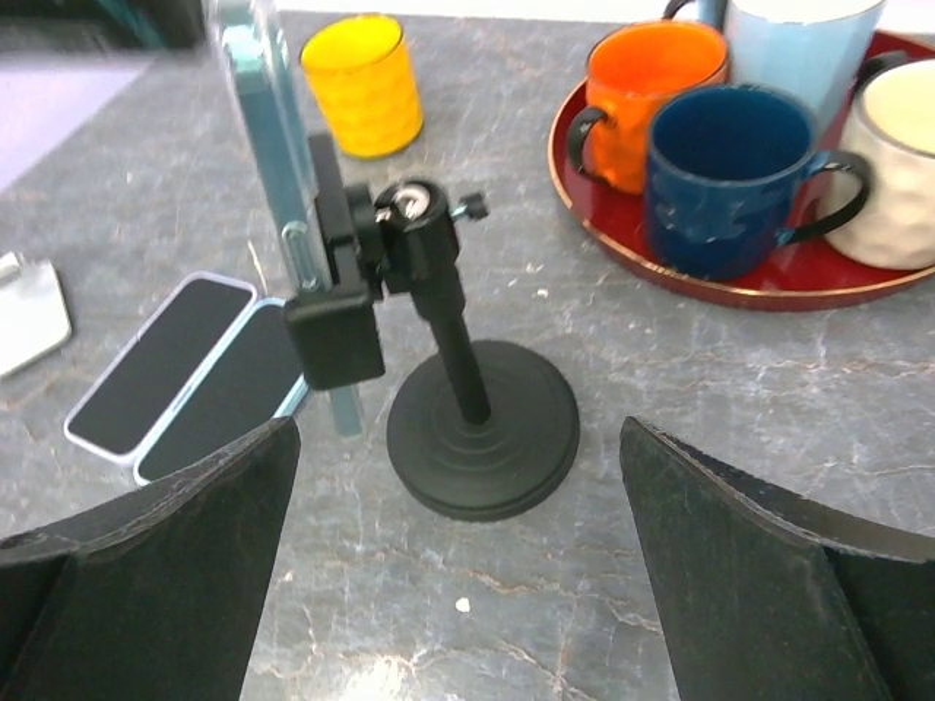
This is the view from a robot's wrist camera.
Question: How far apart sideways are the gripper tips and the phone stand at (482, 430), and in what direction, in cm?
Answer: 1.3 cm right.

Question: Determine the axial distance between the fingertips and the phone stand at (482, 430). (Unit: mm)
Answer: 93 mm.

